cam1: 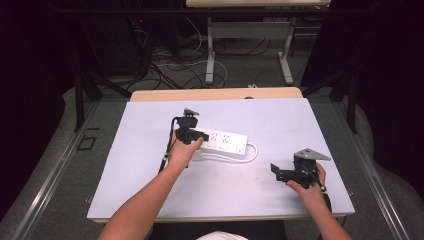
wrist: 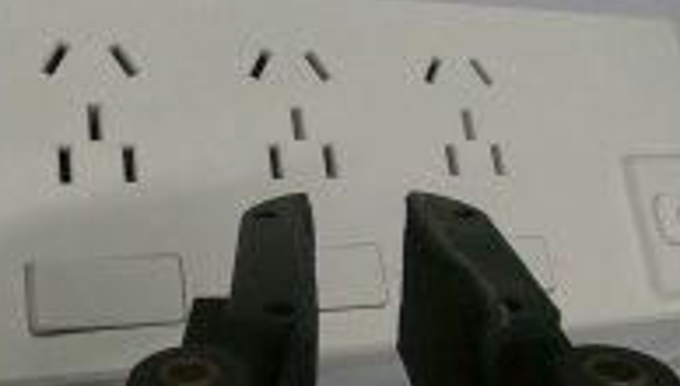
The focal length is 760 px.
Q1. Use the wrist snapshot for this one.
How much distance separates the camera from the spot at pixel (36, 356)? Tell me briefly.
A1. Looks like 13.3 centimetres.

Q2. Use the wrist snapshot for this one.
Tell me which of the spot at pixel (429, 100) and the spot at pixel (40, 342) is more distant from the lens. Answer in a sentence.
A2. I'd go with the spot at pixel (429, 100).

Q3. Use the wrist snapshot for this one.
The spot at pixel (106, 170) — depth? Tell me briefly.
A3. Looks like 14.9 centimetres.

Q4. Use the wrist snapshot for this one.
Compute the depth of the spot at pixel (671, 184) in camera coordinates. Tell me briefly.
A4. Estimated at 20.2 centimetres.

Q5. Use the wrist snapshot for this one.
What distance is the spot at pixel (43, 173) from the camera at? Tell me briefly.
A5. 14.5 centimetres.

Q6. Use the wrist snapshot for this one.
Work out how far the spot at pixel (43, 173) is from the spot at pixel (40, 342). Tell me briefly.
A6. Around 3.3 centimetres.

